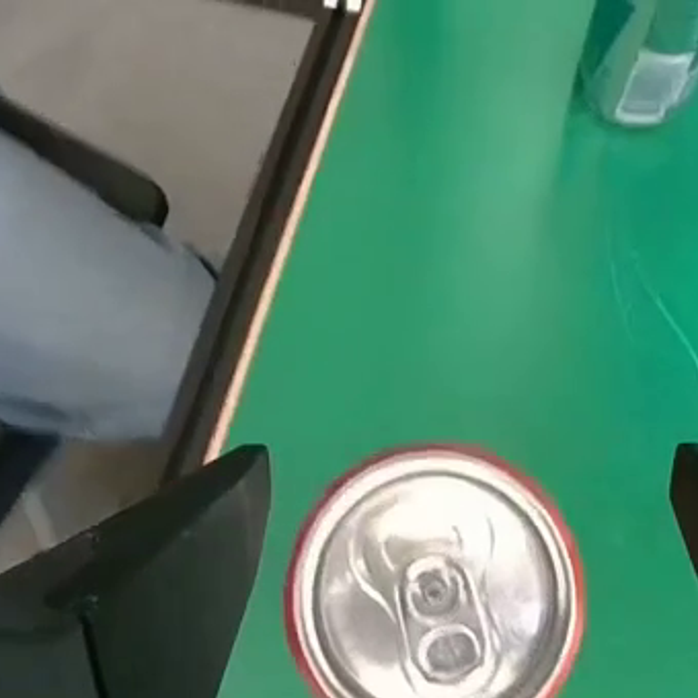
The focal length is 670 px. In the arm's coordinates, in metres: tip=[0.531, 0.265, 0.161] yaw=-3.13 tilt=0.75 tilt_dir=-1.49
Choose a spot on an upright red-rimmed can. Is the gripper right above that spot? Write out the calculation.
Upright red-rimmed can: pixel (432, 592)
Going straight down, the gripper lands at: (483, 503)
Offset right in the image ~ -0.010 m
Offset up in the image ~ -0.016 m
Image right, in the arm's axes = (cos(yaw), sin(yaw)) = (cos(-3.13), sin(-3.13)) = (-1.000, -0.012)
Image up, in the arm's axes = (-sin(yaw), cos(yaw)) = (0.012, -1.000)
Move = offset right * image right + offset up * image up = -0.010 * (-1.000, -0.012) + (-0.016) * (0.012, -1.000) = (0.010, 0.016) m
Target = tip + move = (0.531, 0.265) + (0.010, 0.016) = (0.541, 0.281) m
Distance to move = sqrt(0.010**2 + 0.016**2) = 0.019 m
Lined up (within 0.02 m)? 0.019 < 0.02, so yes
